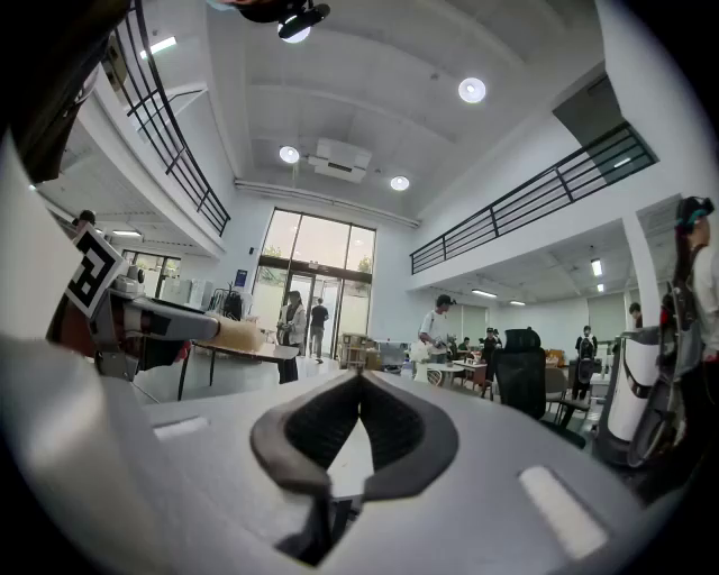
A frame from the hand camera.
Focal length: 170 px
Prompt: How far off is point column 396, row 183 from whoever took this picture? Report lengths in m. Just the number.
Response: 4.208

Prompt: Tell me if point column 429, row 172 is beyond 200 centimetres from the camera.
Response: Yes.

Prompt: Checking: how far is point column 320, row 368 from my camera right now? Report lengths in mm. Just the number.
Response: 3585

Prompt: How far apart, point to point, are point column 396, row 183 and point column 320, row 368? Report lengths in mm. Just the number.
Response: 5116

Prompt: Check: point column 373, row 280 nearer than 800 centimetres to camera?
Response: Yes.

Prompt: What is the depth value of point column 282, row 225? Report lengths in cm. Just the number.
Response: 481.7

